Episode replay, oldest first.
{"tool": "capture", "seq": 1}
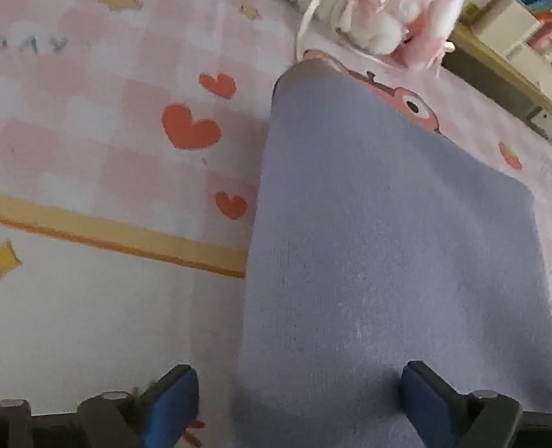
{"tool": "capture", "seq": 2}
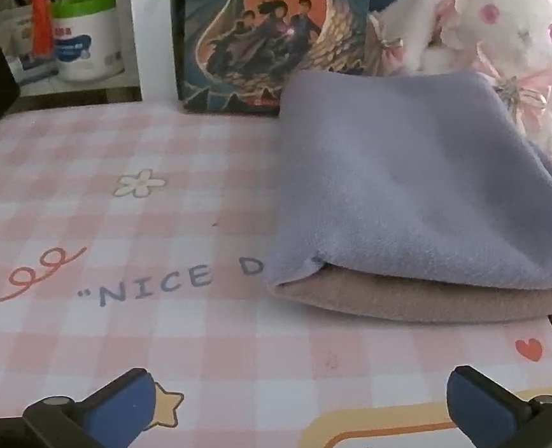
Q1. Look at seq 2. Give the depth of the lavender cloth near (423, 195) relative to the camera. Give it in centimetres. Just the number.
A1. 23.8

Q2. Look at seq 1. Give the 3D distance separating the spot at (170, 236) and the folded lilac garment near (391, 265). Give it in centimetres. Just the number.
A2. 9.5

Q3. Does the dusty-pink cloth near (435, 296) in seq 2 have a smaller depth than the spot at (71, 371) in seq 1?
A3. No

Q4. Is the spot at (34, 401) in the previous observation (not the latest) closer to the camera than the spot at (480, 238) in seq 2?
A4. Yes

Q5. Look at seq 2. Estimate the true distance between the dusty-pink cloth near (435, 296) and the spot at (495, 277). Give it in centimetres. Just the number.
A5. 3.1

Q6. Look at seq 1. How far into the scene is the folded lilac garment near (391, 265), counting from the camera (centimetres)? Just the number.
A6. 17.7

